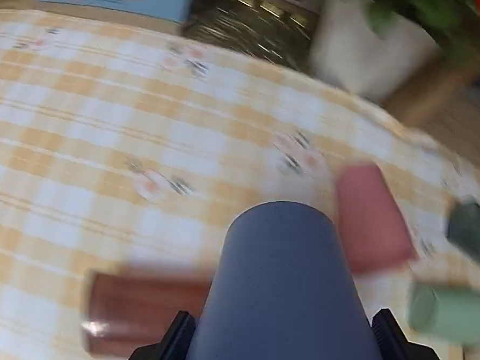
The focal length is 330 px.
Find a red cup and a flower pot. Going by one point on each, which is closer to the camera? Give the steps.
Red cup: at (372, 226), depth ≈ 29.7 cm
Flower pot: at (348, 57), depth ≈ 38.1 cm
Depths: 29.7 < 38.1
Closer to the camera: red cup
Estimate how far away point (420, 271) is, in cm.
38.2
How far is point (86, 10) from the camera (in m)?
0.353
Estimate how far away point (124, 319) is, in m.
0.186
